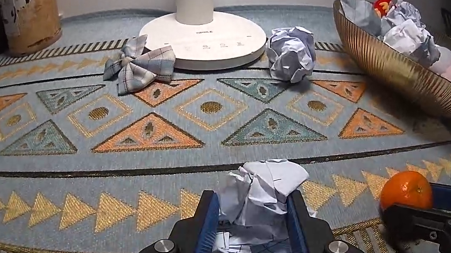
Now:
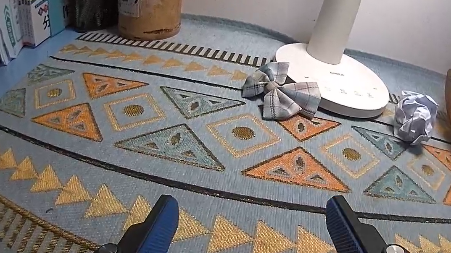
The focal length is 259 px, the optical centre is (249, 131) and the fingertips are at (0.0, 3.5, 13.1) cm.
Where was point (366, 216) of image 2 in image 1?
[226, 168]
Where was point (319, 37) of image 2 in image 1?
[181, 2]
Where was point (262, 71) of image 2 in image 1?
[121, 50]
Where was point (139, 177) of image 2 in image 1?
[13, 176]
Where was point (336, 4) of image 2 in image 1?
out of view
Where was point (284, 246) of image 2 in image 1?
[125, 213]
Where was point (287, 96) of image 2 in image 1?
[140, 66]
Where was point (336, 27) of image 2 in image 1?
out of view
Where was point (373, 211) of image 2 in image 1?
[233, 161]
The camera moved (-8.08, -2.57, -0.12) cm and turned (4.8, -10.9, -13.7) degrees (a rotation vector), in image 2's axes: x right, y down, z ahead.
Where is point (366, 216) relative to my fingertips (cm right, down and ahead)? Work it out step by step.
Match in image 1: (226, 168)
Lens distortion: too large to triangulate
Depth ~ 17.4 cm
Right of the camera ~ 8.9 cm
Down from the camera ~ 6.5 cm
From the fingertips = (right, down, depth) - fingertips = (8.9, 6.5, 17.4) - (0.0, 3.5, 13.1) = (8.9, 3.0, 4.3) cm
Would closing now pinch that exact spot? no
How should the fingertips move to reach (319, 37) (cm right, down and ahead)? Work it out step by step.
Match in image 1: (181, 2)
Lens distortion: too large to triangulate
Depth ~ 31.3 cm
Right of the camera ~ 9.1 cm
Down from the camera ~ -12.3 cm
From the fingertips = (right, down, depth) - fingertips = (9.1, -12.3, 31.3) - (0.0, 3.5, 13.1) = (9.1, -15.8, 18.2) cm
Would closing now pinch that exact spot? no
